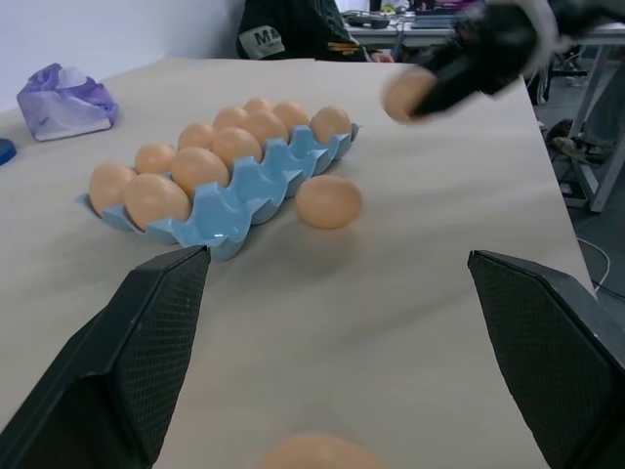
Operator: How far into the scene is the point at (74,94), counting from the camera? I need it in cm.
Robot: about 49.8 cm
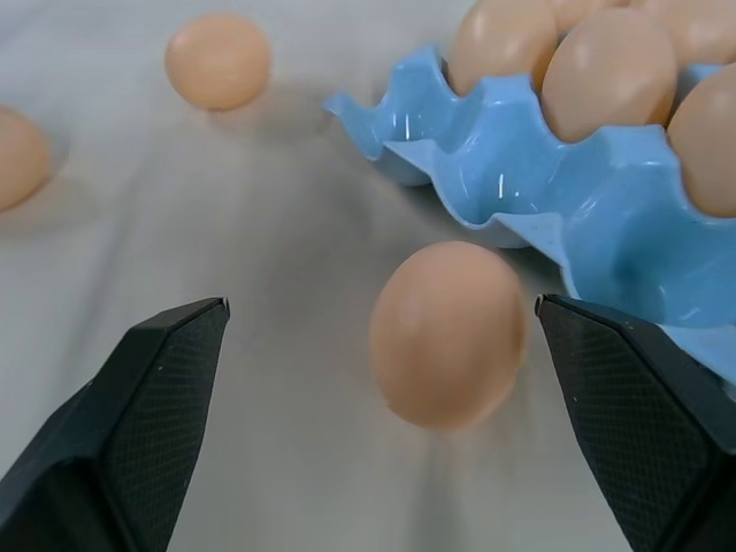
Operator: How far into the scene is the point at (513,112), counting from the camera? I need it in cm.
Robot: about 15.4 cm
